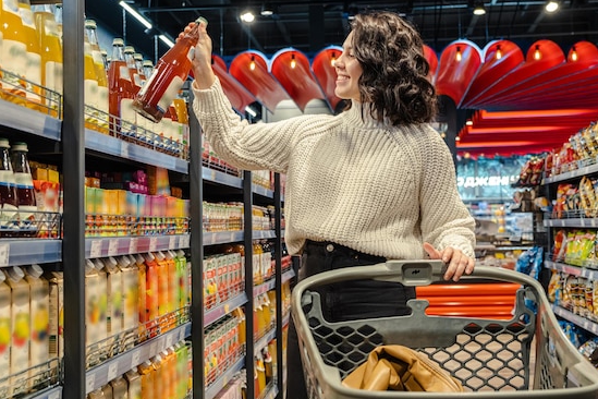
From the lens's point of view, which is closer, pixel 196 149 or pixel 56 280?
pixel 56 280

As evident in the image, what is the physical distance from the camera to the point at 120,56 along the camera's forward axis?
2.60 meters

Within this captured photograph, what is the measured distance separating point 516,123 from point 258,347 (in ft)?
28.4

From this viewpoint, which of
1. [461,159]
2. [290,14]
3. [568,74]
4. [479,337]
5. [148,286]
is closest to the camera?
[148,286]

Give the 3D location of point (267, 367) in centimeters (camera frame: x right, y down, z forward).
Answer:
(-22, 117, 469)

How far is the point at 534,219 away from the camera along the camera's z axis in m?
7.47

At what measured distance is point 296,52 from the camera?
309 inches

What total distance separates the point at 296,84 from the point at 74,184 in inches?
269

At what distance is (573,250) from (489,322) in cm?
431

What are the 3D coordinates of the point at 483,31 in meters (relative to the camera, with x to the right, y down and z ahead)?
(4.01, -3.66, 14.69)

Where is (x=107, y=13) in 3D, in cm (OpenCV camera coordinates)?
(-261, -253, 921)

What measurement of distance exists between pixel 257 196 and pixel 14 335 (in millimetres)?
3604

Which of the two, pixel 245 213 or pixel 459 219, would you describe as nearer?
pixel 459 219

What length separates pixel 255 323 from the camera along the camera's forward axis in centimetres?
424

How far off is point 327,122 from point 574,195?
13.2 feet

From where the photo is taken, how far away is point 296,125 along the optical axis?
208cm

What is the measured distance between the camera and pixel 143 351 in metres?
2.23

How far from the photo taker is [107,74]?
8.23 feet

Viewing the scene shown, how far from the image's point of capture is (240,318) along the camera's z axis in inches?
151

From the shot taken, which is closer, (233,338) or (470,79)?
(233,338)

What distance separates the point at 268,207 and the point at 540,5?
33.5 ft

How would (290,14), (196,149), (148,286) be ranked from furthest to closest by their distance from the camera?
(290,14) > (196,149) > (148,286)

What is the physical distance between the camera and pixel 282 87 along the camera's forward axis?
8606mm
